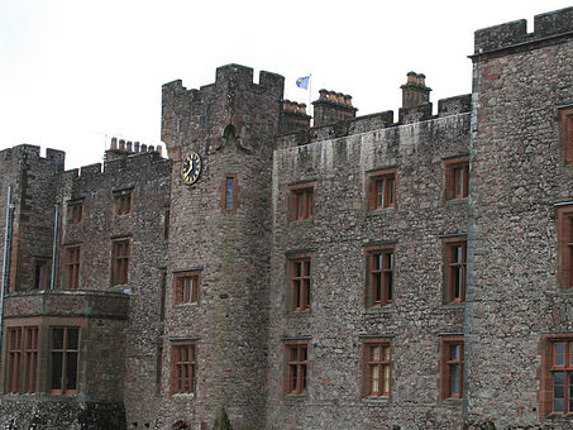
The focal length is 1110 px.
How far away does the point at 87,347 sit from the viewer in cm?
3306

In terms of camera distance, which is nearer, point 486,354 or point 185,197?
point 486,354

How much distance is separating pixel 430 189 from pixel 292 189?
458cm

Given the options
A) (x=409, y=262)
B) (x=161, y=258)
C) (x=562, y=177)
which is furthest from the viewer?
(x=161, y=258)

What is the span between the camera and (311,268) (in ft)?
93.9

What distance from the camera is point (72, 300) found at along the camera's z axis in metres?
33.4

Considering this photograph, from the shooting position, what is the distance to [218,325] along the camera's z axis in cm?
2879

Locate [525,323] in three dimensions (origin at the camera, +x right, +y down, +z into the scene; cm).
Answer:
(484, 219, 2215)

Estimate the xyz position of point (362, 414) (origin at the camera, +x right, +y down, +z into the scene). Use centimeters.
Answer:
(184, 484, 2671)

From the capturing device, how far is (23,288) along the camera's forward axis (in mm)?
36666

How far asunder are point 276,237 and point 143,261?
584 centimetres

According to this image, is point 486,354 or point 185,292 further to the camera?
point 185,292

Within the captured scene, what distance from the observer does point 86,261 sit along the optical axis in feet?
118

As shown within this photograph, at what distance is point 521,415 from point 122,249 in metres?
16.6

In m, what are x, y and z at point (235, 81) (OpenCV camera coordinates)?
(-1.33, -3.53, 29.58)

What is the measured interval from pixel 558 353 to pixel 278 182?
10468 millimetres

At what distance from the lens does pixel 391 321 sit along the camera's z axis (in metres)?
26.6

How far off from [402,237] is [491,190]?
154 inches

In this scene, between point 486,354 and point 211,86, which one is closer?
point 486,354

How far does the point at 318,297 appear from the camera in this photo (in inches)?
1117

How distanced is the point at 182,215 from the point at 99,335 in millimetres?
5452

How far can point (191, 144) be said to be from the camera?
30262 mm

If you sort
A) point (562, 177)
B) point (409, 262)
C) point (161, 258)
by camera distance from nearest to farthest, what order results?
point (562, 177) → point (409, 262) → point (161, 258)
